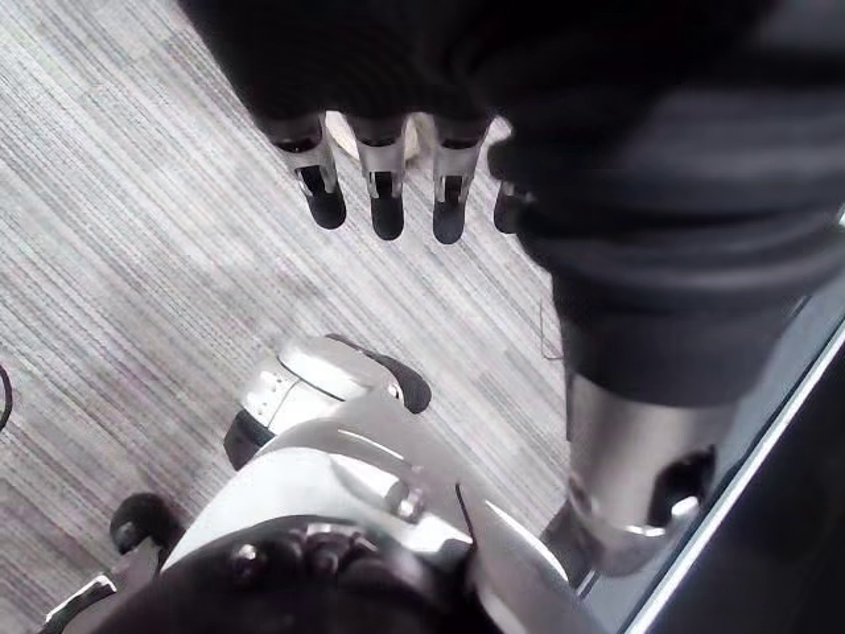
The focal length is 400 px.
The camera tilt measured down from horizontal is 77°.
